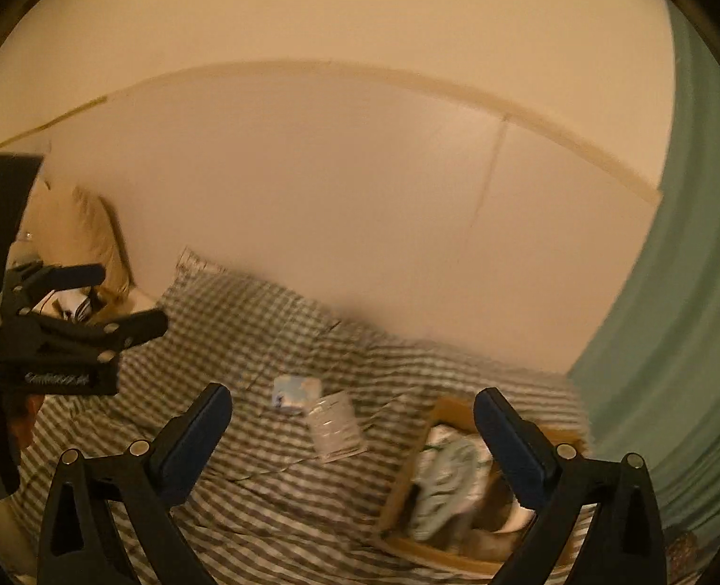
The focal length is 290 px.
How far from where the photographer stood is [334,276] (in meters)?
0.52

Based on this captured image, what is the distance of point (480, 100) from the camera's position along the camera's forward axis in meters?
0.32

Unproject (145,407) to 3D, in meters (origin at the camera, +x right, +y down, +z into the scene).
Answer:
(-0.318, 0.168, 0.321)

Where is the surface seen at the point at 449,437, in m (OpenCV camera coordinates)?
(0.100, 0.159, 0.285)

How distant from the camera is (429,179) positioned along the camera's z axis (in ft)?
1.30

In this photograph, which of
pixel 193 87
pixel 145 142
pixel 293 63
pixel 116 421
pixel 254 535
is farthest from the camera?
pixel 145 142

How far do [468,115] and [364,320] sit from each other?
395 millimetres

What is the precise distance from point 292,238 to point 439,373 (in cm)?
33.8

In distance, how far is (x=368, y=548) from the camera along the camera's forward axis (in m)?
0.23

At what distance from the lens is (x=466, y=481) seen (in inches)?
9.12

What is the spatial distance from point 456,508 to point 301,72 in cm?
59.1

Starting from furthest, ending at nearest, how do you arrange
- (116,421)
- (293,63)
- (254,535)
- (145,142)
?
(145,142)
(293,63)
(116,421)
(254,535)

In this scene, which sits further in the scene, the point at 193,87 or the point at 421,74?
the point at 193,87

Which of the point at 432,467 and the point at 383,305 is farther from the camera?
the point at 383,305

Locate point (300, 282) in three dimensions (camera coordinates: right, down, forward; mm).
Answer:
(-111, -20, 541)

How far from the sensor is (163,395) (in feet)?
1.16

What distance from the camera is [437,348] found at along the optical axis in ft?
1.54

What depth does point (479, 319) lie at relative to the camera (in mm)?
482

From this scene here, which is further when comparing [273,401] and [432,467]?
[273,401]

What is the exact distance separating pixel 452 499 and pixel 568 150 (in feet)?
1.54

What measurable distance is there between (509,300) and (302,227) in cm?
37.5

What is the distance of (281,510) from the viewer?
257 mm

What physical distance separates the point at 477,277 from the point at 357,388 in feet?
0.85
